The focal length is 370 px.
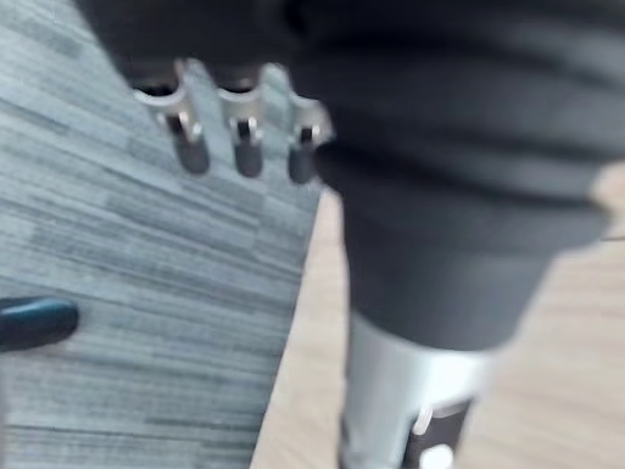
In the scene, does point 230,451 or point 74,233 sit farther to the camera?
point 230,451

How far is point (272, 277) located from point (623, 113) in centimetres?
67.6

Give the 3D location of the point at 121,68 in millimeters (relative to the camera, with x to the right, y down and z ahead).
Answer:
(-46, -40, 88)

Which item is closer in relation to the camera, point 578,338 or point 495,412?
point 578,338

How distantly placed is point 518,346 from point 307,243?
1.509 feet

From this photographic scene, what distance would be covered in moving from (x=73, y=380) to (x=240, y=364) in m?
0.254

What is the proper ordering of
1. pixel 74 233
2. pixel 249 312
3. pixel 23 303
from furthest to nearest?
pixel 249 312, pixel 74 233, pixel 23 303

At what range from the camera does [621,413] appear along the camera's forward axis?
0.276 meters

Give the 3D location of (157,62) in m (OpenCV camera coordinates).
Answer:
(-0.032, -0.035, 0.076)

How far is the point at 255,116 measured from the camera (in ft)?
0.521

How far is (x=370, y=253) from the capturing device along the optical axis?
6.3 centimetres

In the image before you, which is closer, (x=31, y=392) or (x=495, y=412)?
(x=495, y=412)

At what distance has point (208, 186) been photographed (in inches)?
25.28

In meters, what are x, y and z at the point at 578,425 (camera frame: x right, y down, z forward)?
(0.215, 0.155, 0.301)

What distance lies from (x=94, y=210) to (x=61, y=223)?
46mm

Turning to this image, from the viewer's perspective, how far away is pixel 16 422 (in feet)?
1.512

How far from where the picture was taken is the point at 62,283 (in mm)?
506

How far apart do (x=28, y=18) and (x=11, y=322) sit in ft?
1.369

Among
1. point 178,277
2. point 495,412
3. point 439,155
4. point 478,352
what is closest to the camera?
point 439,155

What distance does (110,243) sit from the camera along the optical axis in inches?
21.47

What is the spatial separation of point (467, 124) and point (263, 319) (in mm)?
671

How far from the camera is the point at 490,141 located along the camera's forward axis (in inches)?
1.52

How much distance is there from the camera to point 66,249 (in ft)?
1.682
